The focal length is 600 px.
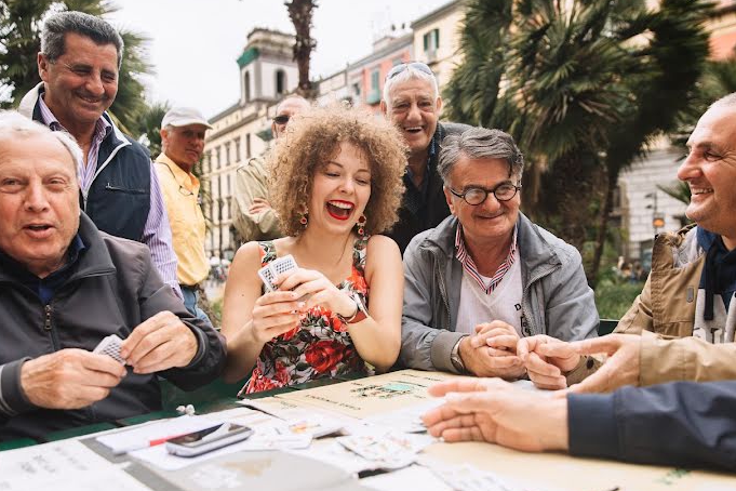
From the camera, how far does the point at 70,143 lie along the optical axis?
2.07m

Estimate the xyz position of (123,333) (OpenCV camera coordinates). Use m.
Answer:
(-0.78, 0.28, 1.95)

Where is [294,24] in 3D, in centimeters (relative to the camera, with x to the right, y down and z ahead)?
(-123, -371, 1036)

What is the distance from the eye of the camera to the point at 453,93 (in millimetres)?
13698

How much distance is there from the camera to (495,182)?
256 cm

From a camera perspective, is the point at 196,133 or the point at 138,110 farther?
the point at 138,110

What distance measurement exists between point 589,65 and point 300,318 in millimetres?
8825

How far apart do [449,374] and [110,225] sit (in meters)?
2.05

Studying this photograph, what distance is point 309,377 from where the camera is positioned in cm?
245

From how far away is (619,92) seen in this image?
9707 mm

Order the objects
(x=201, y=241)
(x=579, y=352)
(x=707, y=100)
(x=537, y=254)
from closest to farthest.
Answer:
(x=579, y=352) < (x=537, y=254) < (x=201, y=241) < (x=707, y=100)

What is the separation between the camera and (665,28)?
9454mm

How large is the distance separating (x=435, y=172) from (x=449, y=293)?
127 centimetres

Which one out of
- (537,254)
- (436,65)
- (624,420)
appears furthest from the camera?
(436,65)

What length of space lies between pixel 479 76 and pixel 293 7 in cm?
389

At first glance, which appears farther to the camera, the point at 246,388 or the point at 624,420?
the point at 246,388

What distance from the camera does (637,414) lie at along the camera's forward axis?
116cm

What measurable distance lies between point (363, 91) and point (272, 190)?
46556 millimetres

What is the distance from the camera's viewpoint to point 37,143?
190cm

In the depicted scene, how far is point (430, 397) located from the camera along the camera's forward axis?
1.71 m

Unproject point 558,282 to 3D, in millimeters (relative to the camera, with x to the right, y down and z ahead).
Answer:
(824, 162, 2551)

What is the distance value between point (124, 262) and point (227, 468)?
3.76 ft
